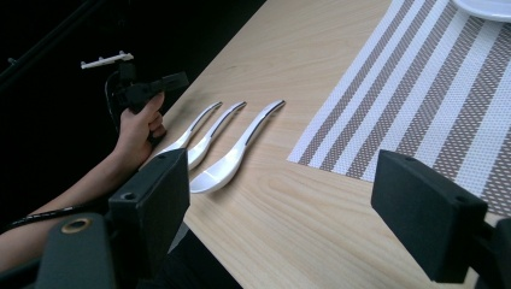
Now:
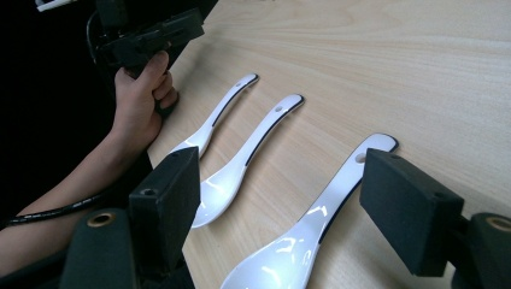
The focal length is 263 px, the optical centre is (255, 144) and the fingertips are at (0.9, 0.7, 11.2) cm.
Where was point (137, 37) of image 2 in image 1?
[145, 84]
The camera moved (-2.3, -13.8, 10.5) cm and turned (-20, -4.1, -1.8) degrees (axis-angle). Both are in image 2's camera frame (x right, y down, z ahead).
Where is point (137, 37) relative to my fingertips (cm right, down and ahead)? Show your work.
Match in image 1: (145, 84)
Lens distortion: small
Without the rotation = (145, 84) rotated by (20, 4.1, 1.8) degrees = (155, -26)
Disparity in y = -26 - 37 = -63 px
Pixels from centre = -26 - 144 = -170 px
Depth = (focal length * move down - pixels from centre * move ahead) / disparity = (263 * (-13.8) - (-170) * 10.5) / (-63) = (-3629.4 - (-1785)) / (-63) = -1844.4 / (-63) = 29.3 cm
Right of the camera = (x - centre x) * depth / focal length = (137 - 255) * 29.3 / 263 = -13.1 cm
Down from the camera = (y - centre y) * depth / focal length = (37 - 144) * 29.3 / 263 = -11.9 cm
From the fingertips = (right, down, depth) - fingertips = (-13.1, -11.9, 29.3) - (0.9, 0.7, 11.2) = (-14.0, -12.6, 18.1) cm
Is that point where the fingertips would close? no
